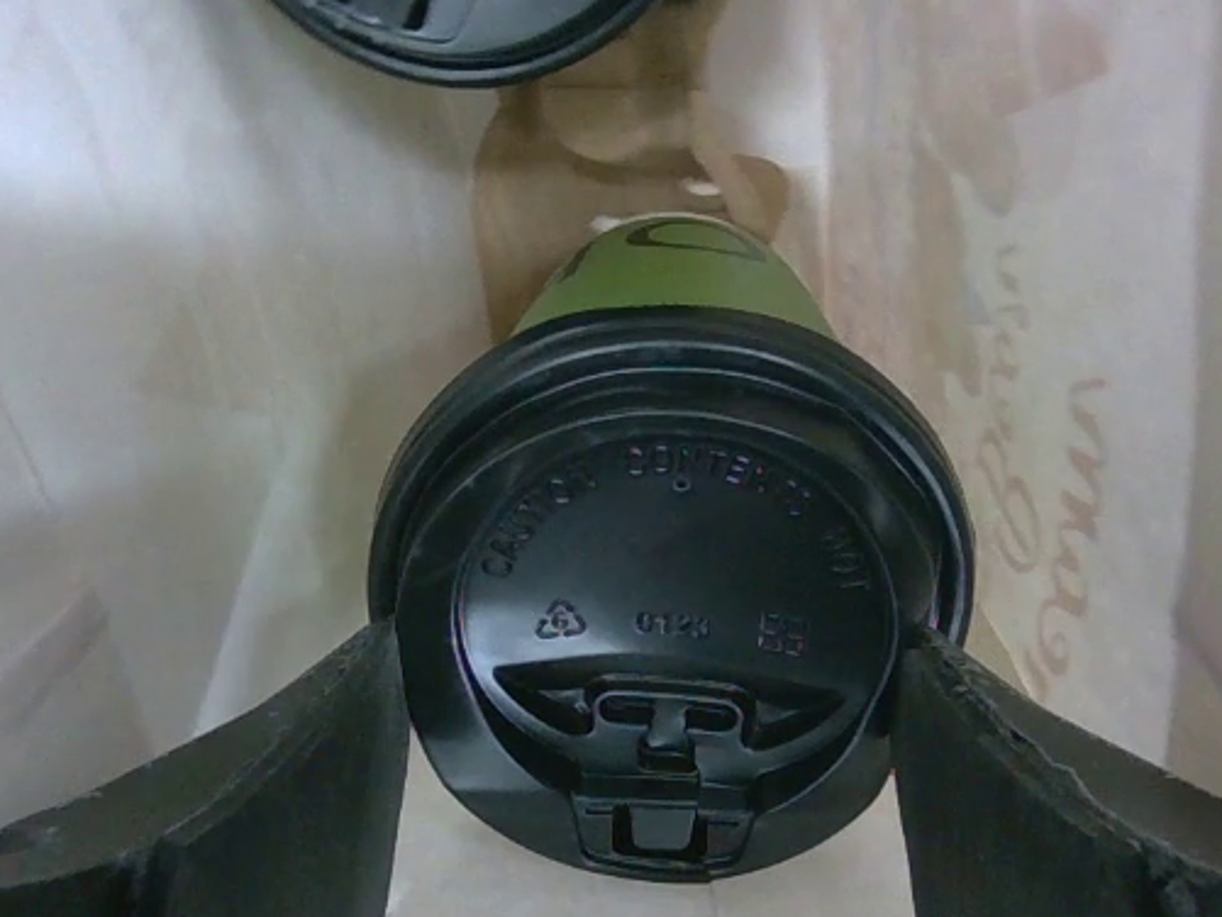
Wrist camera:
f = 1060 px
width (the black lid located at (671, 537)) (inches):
3.2
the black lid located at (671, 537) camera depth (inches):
5.5
